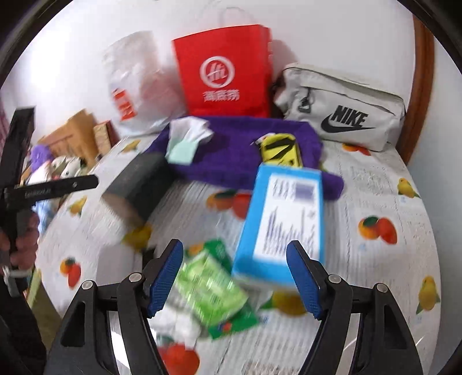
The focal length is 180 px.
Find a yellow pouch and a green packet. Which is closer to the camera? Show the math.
Yellow pouch: at (281, 150), depth ≈ 31.7 cm
Green packet: at (211, 288), depth ≈ 16.1 cm
Compare the depths: 16.1 < 31.7
Answer: green packet
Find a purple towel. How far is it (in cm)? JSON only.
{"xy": [231, 156], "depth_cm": 35.7}
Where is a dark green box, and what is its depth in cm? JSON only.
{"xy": [139, 185], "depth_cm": 24.4}
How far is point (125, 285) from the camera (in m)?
0.063
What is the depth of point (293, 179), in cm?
21.8
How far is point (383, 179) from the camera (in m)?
0.282
